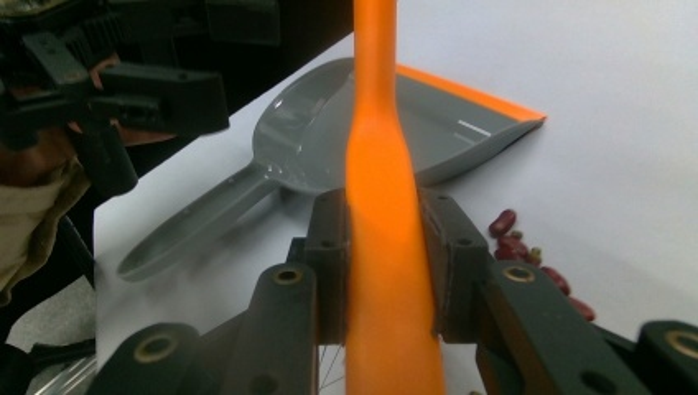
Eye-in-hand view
From the viewpoint of this photo, pixel [325, 223] is 8.6 centimetres away.
From the viewpoint of this photo, pixel [53, 78] is 12.0 centimetres away.
From the viewpoint of this photo, pixel [163, 237] is 21.3 centimetres away.
From the viewpoint of this photo, pixel [631, 171] is 17.0 centimetres away.
From the viewpoint of this photo, pixel [35, 242] is 22.9 centimetres away.
From the viewpoint of this photo, pixel [651, 139] is 17.8 centimetres away.
The estimated depth of pixel [242, 252] from the camera is 23.6 centimetres.
Measured point to point, pixel [242, 252] and pixel [325, 223] are 16.5 centimetres apart.
